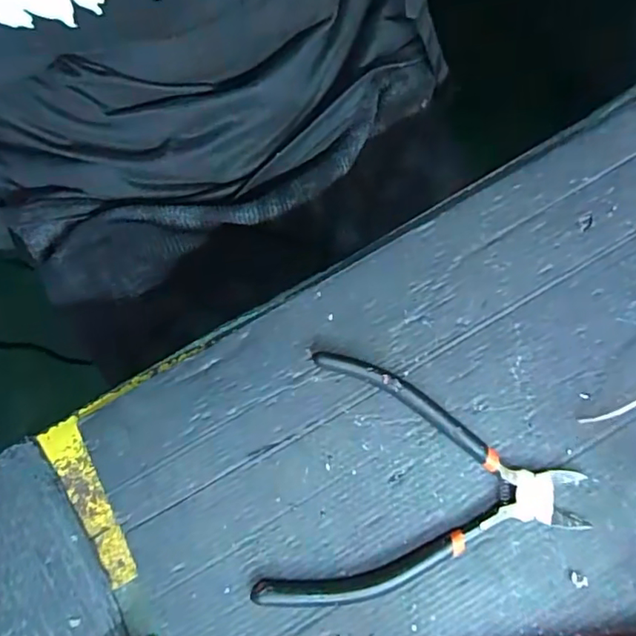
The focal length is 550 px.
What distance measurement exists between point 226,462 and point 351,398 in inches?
2.90

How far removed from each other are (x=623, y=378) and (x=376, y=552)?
0.157m

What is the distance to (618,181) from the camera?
1.014 feet

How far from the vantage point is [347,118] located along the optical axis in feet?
1.313

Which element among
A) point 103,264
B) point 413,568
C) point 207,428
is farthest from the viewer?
point 103,264

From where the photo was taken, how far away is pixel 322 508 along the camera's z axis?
10.98 inches

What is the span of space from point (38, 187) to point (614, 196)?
0.380 metres

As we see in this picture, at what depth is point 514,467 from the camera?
0.274 metres

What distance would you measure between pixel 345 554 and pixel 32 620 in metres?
0.158

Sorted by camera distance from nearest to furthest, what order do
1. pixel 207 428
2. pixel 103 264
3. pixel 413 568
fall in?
pixel 413 568 → pixel 207 428 → pixel 103 264

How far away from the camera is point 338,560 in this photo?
273 mm

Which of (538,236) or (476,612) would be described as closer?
(476,612)

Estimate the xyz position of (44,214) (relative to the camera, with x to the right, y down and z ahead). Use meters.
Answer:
(-0.193, -0.073, 0.385)

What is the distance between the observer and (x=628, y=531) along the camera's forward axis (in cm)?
27.1

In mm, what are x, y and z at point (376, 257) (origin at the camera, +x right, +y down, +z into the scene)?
(33, -34, 307)

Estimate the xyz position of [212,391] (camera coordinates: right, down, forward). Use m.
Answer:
(-0.056, 0.039, 0.292)

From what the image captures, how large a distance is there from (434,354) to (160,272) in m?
0.195

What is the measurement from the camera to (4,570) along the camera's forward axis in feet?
0.903

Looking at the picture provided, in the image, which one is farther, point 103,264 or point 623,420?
point 103,264

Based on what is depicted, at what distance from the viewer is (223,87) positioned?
0.349 metres

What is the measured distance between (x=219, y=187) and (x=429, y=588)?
0.285 metres

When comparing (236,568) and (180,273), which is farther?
(180,273)

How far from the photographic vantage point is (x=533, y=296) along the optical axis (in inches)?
11.80
